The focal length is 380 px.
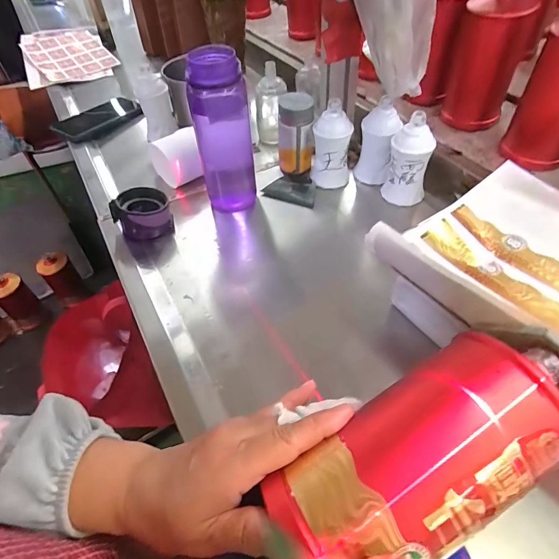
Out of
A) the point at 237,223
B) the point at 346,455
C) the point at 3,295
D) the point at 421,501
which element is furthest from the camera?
the point at 3,295

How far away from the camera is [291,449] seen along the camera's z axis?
221 millimetres

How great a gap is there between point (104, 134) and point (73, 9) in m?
1.370

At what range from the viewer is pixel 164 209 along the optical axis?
0.494 metres

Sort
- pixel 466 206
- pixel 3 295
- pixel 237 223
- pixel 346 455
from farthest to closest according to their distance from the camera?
1. pixel 3 295
2. pixel 237 223
3. pixel 466 206
4. pixel 346 455

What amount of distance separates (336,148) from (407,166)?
103mm

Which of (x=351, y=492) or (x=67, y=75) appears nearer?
(x=351, y=492)

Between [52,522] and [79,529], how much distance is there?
0.054ft

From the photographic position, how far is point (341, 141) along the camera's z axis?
52.9 centimetres

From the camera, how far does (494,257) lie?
15.51 inches

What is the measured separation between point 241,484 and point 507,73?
2.106ft

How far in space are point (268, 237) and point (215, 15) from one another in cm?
51.3

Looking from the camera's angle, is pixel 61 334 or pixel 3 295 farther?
pixel 3 295

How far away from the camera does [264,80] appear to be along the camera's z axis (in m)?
0.604

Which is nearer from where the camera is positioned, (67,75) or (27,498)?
(27,498)

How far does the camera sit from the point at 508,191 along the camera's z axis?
1.456 feet

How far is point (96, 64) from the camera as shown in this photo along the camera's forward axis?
0.912 meters

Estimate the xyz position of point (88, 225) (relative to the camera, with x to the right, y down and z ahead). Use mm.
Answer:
(-835, -235, 1653)

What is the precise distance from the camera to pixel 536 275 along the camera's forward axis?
380mm

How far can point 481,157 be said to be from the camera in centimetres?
55.5

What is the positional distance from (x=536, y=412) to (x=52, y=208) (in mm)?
1696

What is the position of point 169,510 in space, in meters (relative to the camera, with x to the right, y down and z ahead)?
(-0.062, 0.130, 0.213)

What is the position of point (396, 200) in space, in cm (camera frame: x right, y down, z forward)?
(16.7, -11.3, 54.0)
